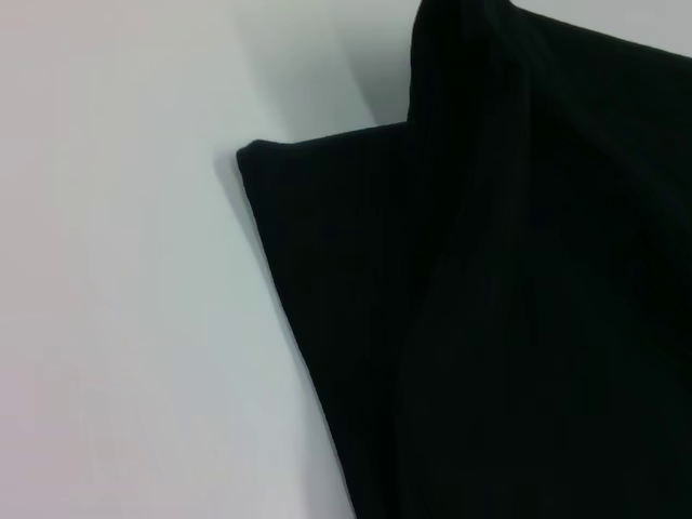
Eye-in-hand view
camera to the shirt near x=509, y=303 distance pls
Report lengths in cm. 23.4 cm from the camera.
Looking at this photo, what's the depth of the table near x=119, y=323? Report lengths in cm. I'd estimate 20.6 cm.
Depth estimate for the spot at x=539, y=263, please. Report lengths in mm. Around 248 mm.
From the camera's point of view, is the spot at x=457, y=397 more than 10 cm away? yes
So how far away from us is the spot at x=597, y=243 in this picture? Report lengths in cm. The camera is 25.5 cm from the spot at x=597, y=243.
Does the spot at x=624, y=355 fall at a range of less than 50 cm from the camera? yes
